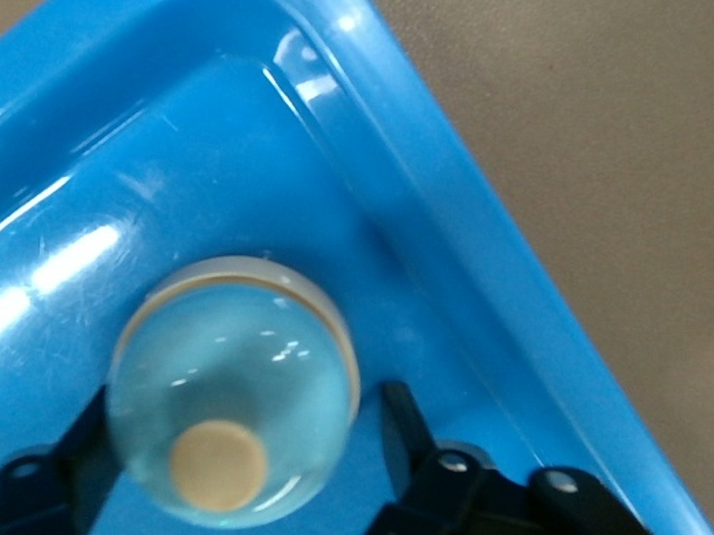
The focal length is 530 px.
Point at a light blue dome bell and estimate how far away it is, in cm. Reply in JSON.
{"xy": [233, 390], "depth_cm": 11.1}
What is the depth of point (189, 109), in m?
0.137
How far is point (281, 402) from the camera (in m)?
0.113
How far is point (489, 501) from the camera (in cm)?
10.3
